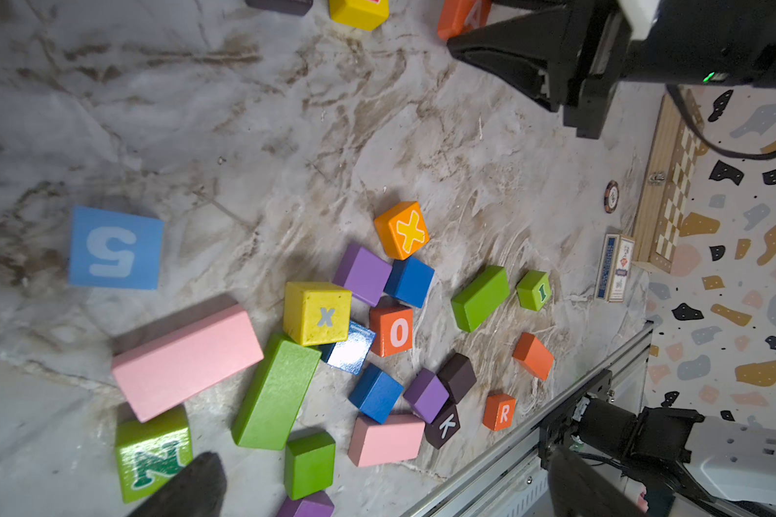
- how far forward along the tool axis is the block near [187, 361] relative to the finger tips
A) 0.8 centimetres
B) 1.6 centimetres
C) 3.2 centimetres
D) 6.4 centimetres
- D
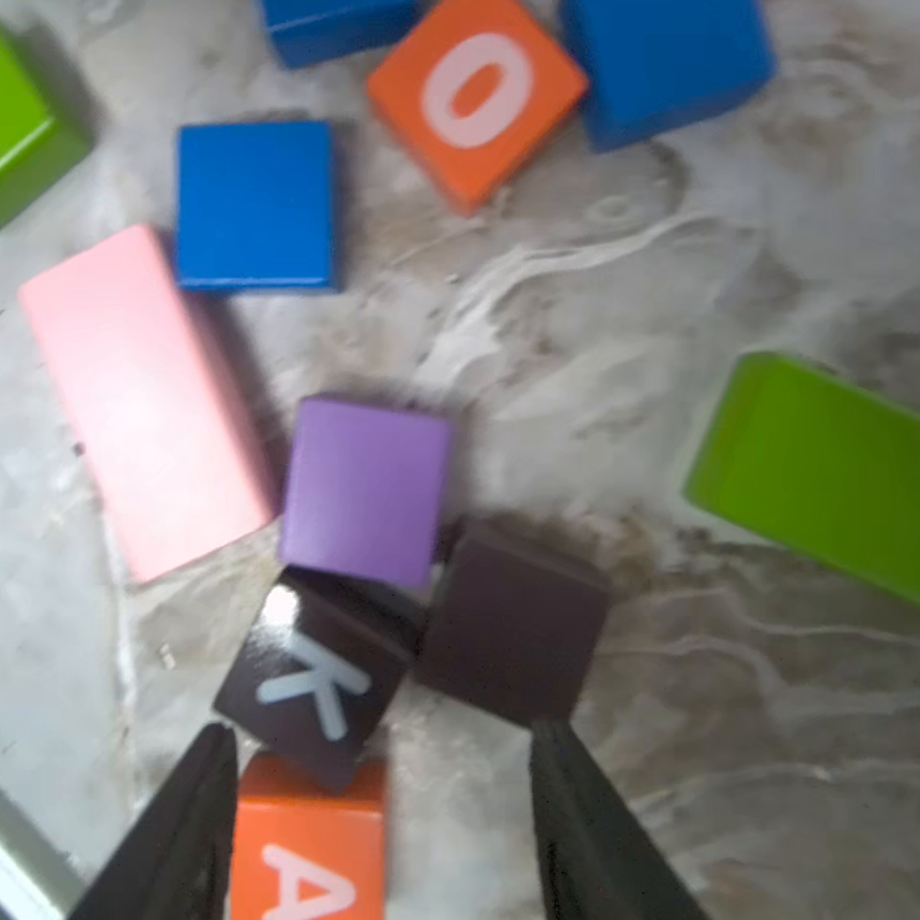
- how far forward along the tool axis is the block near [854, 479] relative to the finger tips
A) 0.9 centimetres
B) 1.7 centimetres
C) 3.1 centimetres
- C
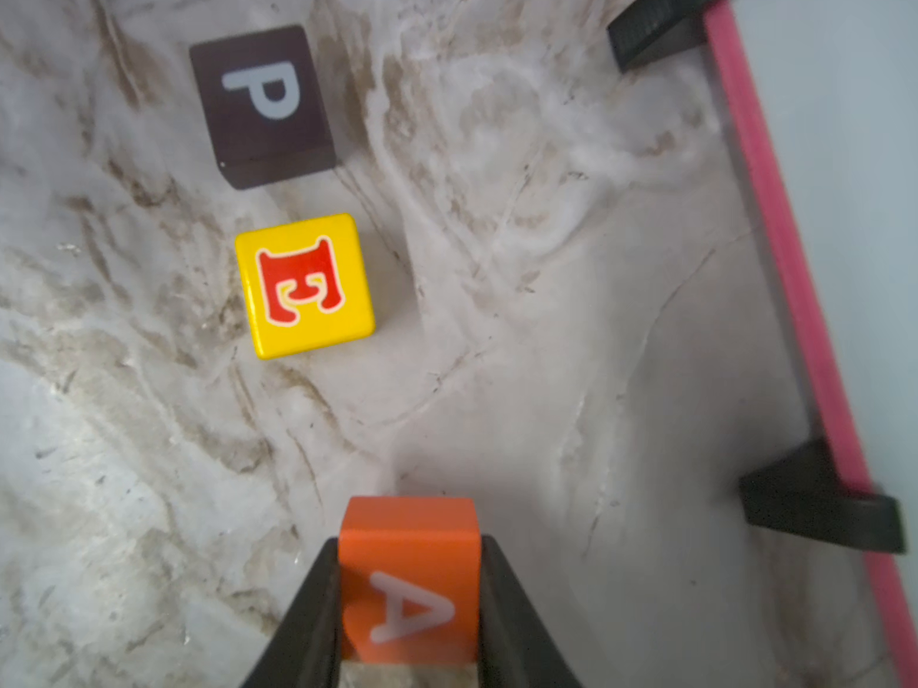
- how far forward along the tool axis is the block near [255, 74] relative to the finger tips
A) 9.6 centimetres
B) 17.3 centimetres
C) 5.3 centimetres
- C
